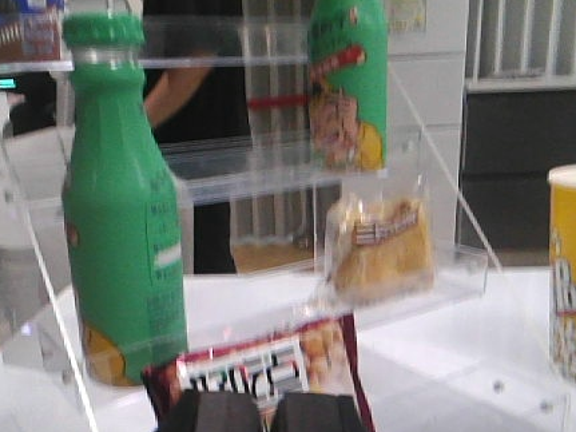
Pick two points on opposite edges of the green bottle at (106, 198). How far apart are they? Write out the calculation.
Real span ≈ 6.3 cm
Opposite edges: (63, 203), (176, 192)
Span in pixels = sqrt((176 - 63)^2 + (203 - 192)^2) = 114 px
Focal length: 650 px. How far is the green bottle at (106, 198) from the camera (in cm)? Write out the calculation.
Distance from the camera = focal length * real span / span in pixels = 650 * 6.3 / 114 = 35.9 cm
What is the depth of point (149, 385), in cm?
35.8
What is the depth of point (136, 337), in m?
0.382
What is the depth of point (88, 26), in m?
0.341
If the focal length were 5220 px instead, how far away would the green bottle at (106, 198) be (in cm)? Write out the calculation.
Distance from the camera = focal length * real span / span in pixels = 5220 * 6.3 / 114 = 288.5 cm
